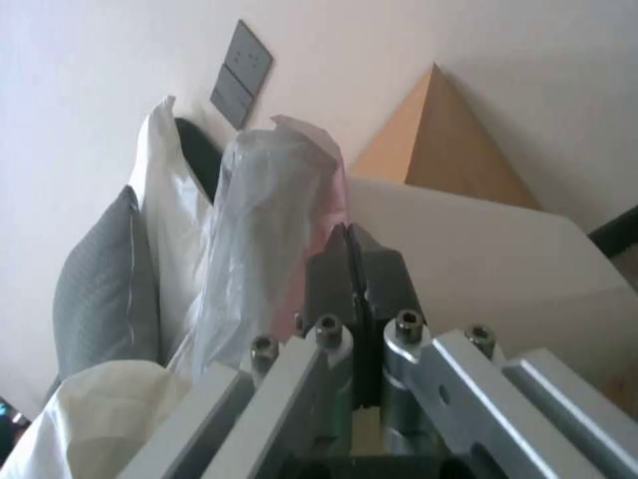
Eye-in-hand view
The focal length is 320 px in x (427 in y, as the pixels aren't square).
Checking: how far is the spot at (44, 114) from the spot at (60, 141)? In cm, please. 6.5 cm
How far away from the viewer does the spot at (60, 141) sit? In cm, please. 97.0 cm
Estimate, in the real 3D scene, the distance from the spot at (517, 193) to the spot at (442, 163). In cm, please. 23.5 cm
Is it the case that the spot at (44, 114) lies farther from the camera than the spot at (401, 67)? yes
The spot at (591, 68) farther than the spot at (442, 163) by? In cm, please. 8.5 cm
Estimate depth: the spot at (412, 108). In cm, please. 51.0 cm
